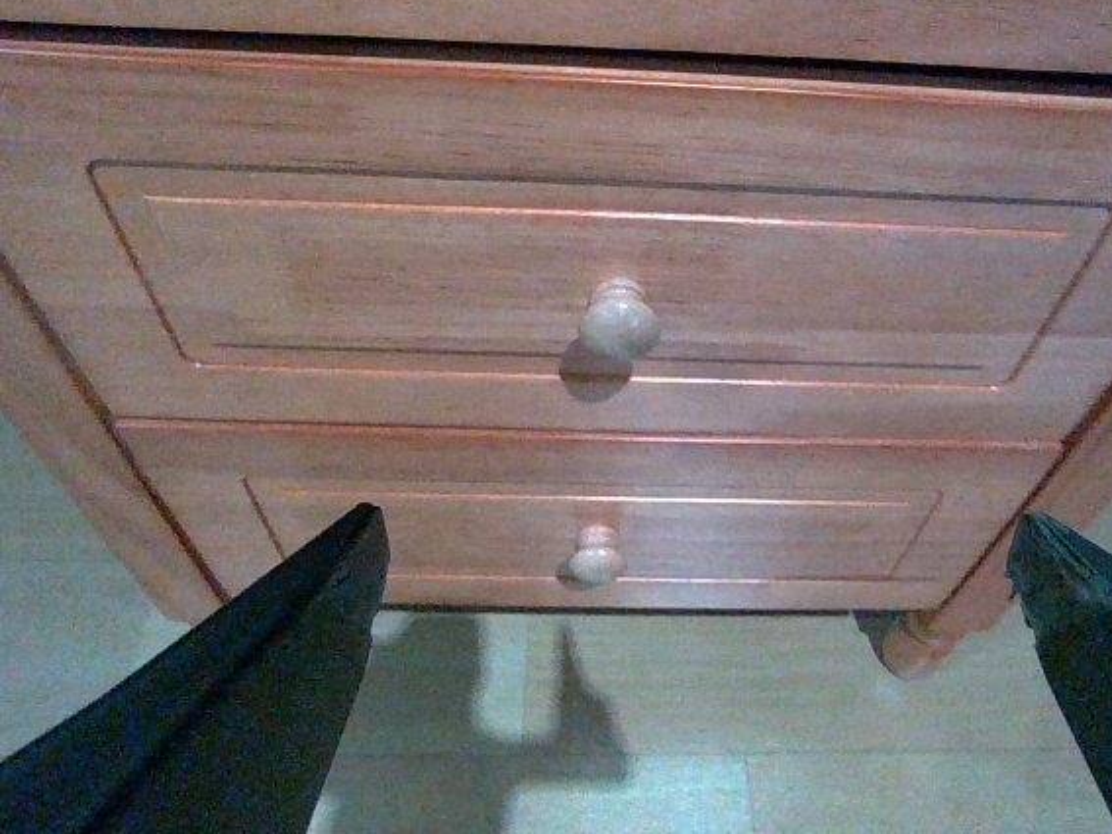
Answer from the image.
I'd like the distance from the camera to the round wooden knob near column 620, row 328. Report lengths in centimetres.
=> 23.5
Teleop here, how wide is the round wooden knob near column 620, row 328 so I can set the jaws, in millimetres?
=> 24
